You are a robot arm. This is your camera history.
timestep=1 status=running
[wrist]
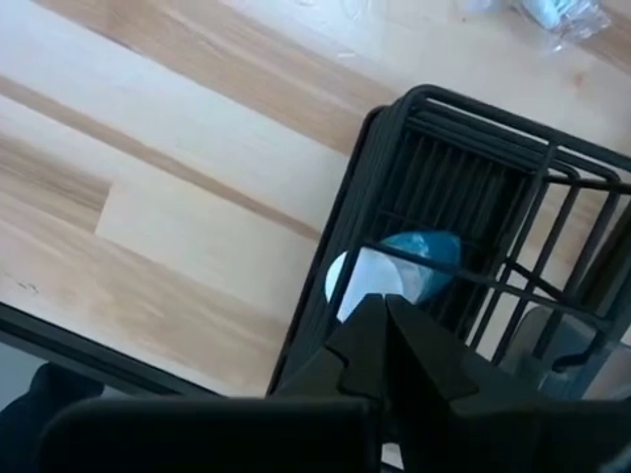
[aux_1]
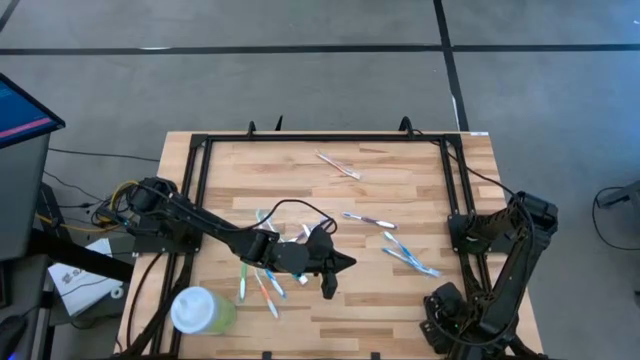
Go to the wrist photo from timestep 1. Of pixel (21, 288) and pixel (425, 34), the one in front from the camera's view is pixel (425, 34).
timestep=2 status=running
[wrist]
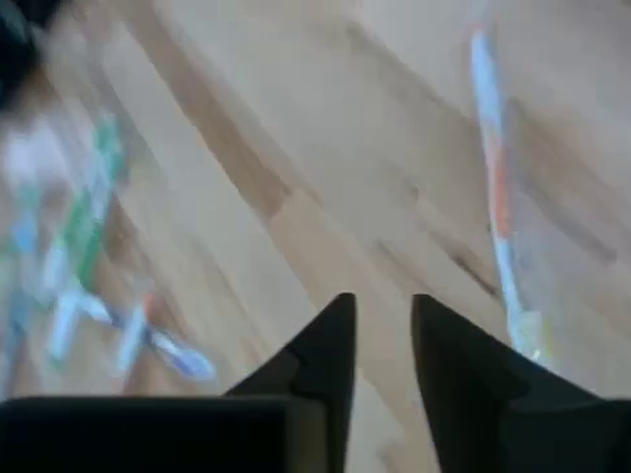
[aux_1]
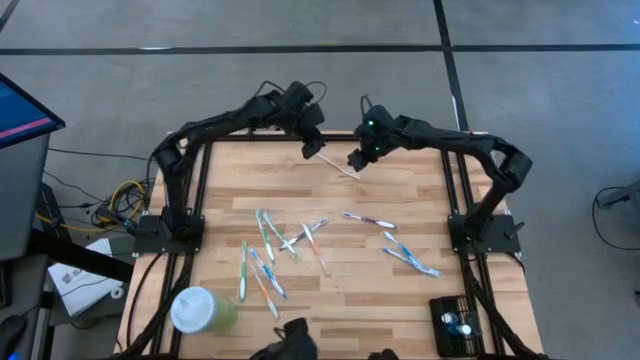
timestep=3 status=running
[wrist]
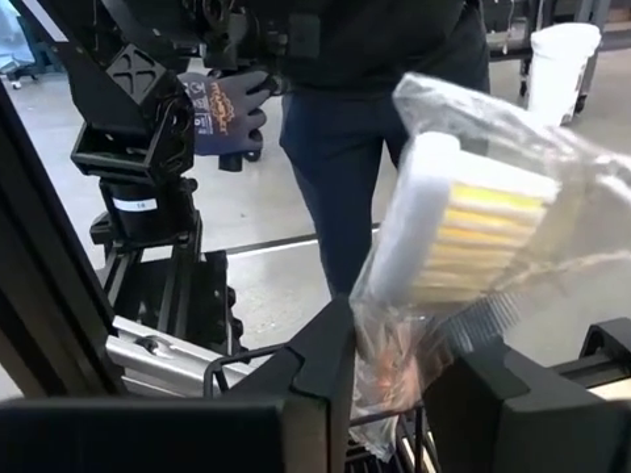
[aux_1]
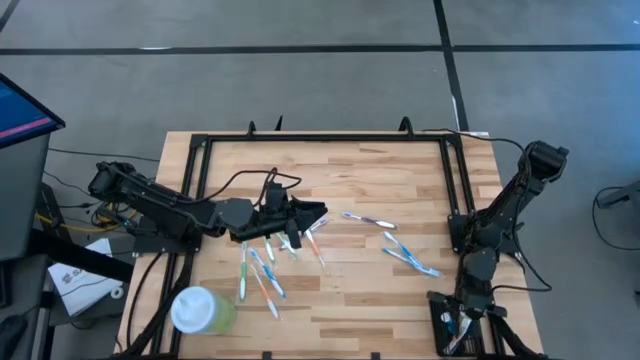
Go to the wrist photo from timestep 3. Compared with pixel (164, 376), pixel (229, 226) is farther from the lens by 197 cm.
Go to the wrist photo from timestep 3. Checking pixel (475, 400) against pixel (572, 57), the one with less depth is pixel (475, 400).
